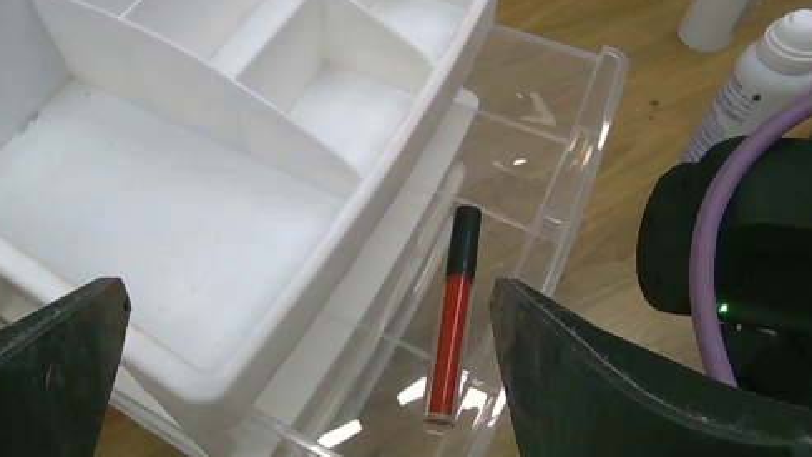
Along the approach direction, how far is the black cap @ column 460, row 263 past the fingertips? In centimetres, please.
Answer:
9.2
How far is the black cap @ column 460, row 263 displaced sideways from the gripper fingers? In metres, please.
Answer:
0.064 to the right
